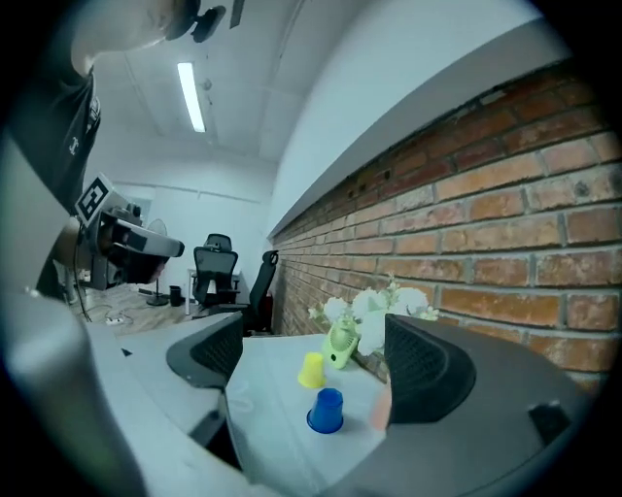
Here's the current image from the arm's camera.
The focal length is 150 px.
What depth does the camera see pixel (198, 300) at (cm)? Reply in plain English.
142.1 centimetres or so.

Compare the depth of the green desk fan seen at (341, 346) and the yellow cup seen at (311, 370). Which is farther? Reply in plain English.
The green desk fan is the more distant one.

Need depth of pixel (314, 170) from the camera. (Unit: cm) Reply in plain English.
Roughly 64.6 centimetres from the viewpoint.

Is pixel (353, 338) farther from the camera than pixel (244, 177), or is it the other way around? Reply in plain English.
Pixel (244, 177) sits farther back.

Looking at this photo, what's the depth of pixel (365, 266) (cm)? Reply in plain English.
45.9 centimetres from the camera.

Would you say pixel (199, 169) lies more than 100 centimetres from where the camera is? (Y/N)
Y

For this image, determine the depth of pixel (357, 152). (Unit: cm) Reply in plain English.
It's about 40.8 centimetres away.

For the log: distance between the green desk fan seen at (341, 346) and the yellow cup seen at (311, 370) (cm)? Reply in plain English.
Around 14.0 centimetres, point to point.

